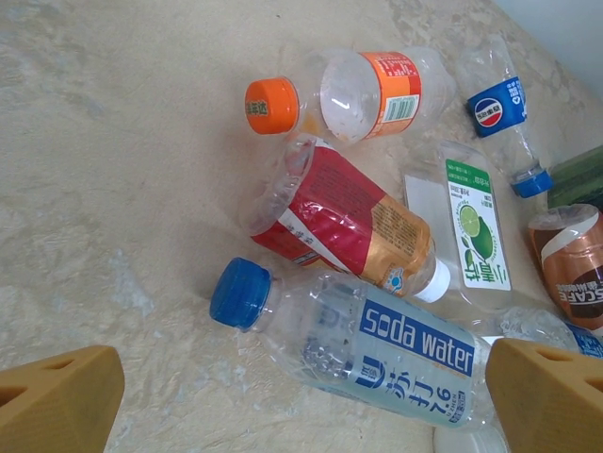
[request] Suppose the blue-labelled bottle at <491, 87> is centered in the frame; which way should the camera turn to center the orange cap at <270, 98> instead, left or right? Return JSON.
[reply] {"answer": "left"}
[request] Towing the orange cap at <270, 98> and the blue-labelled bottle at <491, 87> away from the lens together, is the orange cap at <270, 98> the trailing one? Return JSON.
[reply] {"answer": "yes"}
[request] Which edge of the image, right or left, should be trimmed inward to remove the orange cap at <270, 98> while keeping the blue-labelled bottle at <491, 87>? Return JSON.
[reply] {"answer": "left"}
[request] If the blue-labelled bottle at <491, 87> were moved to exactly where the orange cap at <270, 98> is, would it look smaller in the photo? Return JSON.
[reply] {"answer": "no"}
